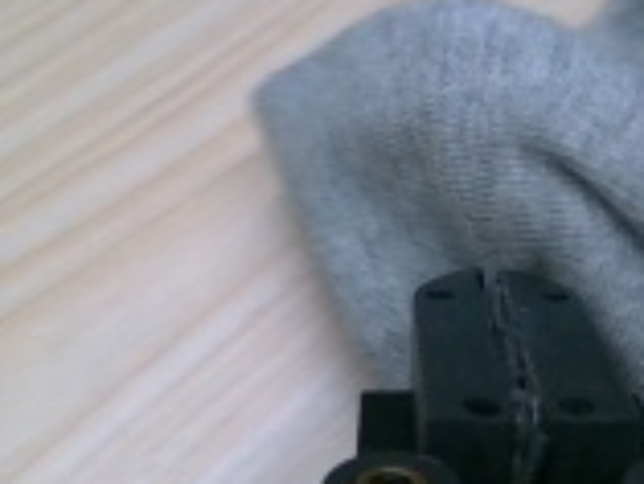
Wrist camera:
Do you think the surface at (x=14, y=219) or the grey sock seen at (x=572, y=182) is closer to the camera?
the grey sock seen at (x=572, y=182)
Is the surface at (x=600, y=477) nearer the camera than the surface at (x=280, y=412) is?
yes
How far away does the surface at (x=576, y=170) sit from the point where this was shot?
103 millimetres
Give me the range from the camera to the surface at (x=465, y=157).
100 millimetres
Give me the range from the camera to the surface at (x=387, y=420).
84 millimetres
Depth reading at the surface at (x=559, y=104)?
101 millimetres
